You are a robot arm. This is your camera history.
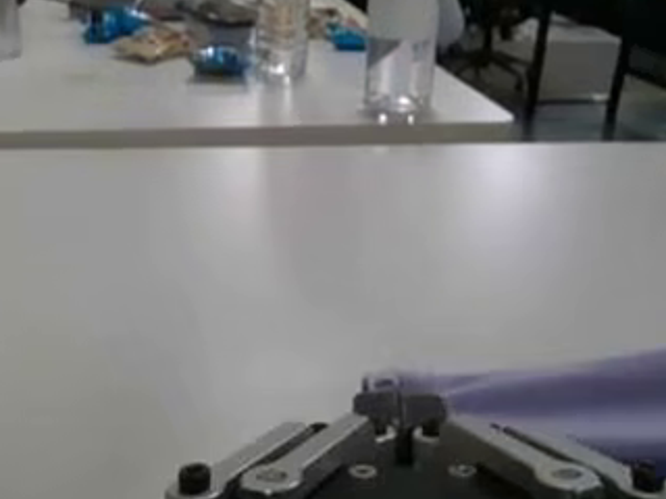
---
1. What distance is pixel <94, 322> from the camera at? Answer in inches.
Looks like 13.6 inches.
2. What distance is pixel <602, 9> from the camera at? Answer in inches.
Roughly 104.4 inches from the viewpoint.
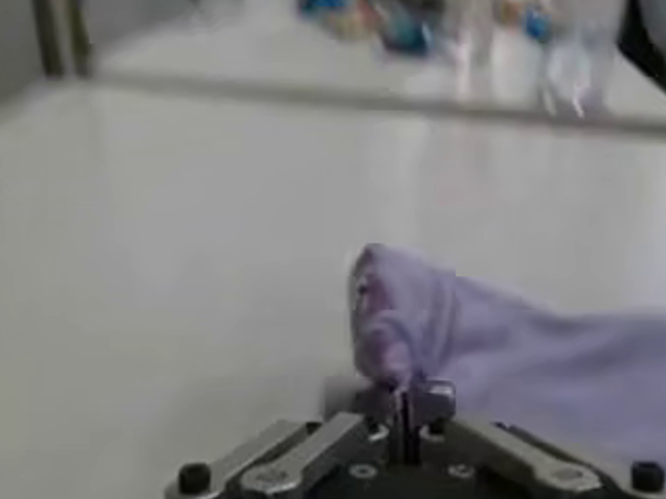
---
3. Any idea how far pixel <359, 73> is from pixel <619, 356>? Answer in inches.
Approximately 19.1 inches.
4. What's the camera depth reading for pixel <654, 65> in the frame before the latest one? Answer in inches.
116.9 inches.
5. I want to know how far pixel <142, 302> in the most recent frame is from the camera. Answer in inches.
Roughly 13.8 inches.
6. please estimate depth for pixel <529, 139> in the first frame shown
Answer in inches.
Its depth is about 122.8 inches.
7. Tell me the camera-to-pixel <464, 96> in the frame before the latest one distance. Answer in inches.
Around 28.8 inches.
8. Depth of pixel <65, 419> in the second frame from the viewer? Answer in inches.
It's about 11.0 inches away.
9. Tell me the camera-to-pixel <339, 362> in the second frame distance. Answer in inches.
I'd say 12.4 inches.
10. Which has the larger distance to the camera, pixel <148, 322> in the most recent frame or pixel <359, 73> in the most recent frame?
That's pixel <359, 73> in the most recent frame.
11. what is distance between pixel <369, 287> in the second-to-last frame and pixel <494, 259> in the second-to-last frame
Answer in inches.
Approximately 3.4 inches.
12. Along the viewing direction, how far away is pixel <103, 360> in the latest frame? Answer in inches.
12.2 inches, roughly.
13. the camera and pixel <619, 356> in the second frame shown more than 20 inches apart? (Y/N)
N.
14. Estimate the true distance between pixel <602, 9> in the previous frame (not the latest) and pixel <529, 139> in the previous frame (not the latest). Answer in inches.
That's roughly 26.2 inches.
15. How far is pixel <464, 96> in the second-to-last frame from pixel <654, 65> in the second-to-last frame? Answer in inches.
Close to 104.8 inches.
